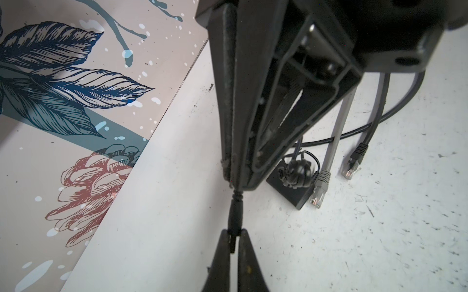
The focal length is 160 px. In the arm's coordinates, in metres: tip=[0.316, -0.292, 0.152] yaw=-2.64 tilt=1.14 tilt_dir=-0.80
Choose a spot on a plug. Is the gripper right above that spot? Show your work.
Plug: pixel (235, 213)
Spot straight below the gripper: (290, 249)
Error right in the picture: about 0.007 m (measured parallel to the ground, though from here the point appears left of the landing spot)
Error up in the picture: about 0.010 m
Picture right, in the arm's axes = (cos(yaw), sin(yaw)) = (cos(-2.64), sin(-2.64)) = (-0.877, -0.481)
Picture up, in the arm's axes = (-sin(yaw), cos(yaw)) = (0.481, -0.877)
Move = error right * picture right + error up * picture up = 0.007 * (-0.877, -0.481) + 0.010 * (0.481, -0.877) = (-0.001, -0.012) m
Target = tip + move = (0.316, -0.292) + (-0.001, -0.012) = (0.315, -0.304) m
Length of the move = sqrt((-0.001)^2 + (-0.012)^2) = 0.012 m
Lined up (within 0.02 m)? 0.012 < 0.02, so yes
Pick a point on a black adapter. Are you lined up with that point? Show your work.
Black adapter: pixel (290, 193)
Spot straight below the gripper: (290, 249)
Error right in the picture: about 0.014 m
Error up in the picture: about 0.057 m
Picture right, in the arm's axes = (cos(yaw), sin(yaw)) = (cos(-2.64), sin(-2.64)) = (-0.877, -0.481)
Picture up, in the arm's axes = (-sin(yaw), cos(yaw)) = (0.481, -0.877)
Move = error right * picture right + error up * picture up = 0.014 * (-0.877, -0.481) + 0.057 * (0.481, -0.877) = (0.015, -0.057) m
Target = tip + move = (0.316, -0.292) + (0.015, -0.057) = (0.331, -0.349) m
Length of the move = sqrt(0.015^2 + (-0.057)^2) = 0.059 m
Lined up (within 0.02 m)? 0.059 >= 0.02, so no
